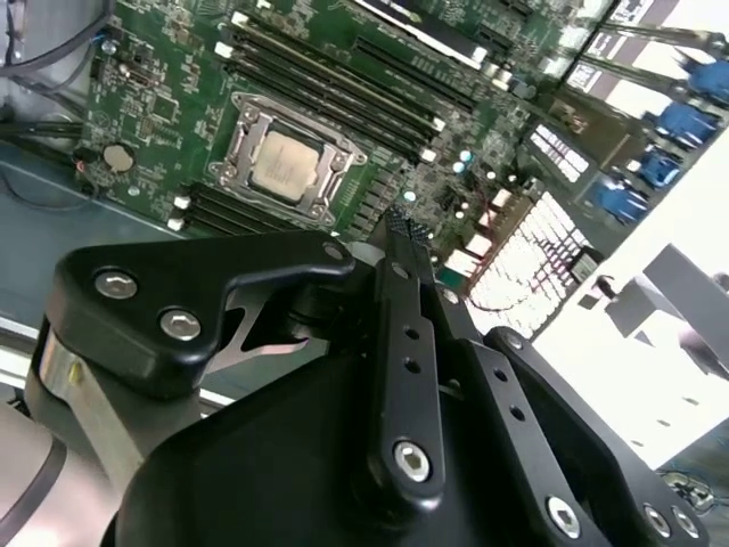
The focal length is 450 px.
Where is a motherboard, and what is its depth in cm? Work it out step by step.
Location: (244, 116)
Edge pixels: (84, 130), (524, 130)
Span in pixels = 524 - 84 = 440 px
True span: about 31.5 cm
Distance = focal length * true span / span in pixels = 450 * 31.5 / 440 = 32.2 cm
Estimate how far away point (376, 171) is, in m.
0.334
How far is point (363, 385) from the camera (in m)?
0.081
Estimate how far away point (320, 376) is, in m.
0.081
